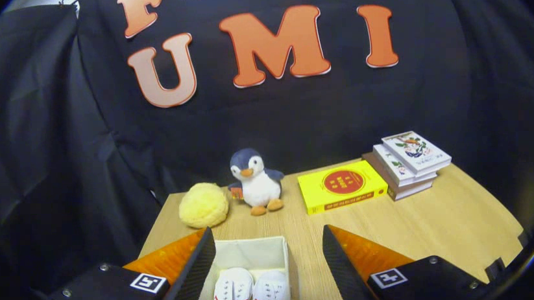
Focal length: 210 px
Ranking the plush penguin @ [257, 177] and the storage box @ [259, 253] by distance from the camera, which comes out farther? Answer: plush penguin
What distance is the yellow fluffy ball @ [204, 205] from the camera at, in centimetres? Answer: 57.1
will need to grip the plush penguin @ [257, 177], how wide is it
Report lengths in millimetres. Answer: 122
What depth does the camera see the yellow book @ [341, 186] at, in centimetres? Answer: 61.9
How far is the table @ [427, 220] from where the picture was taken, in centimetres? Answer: 43.0
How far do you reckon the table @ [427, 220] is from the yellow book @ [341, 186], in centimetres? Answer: 30.5
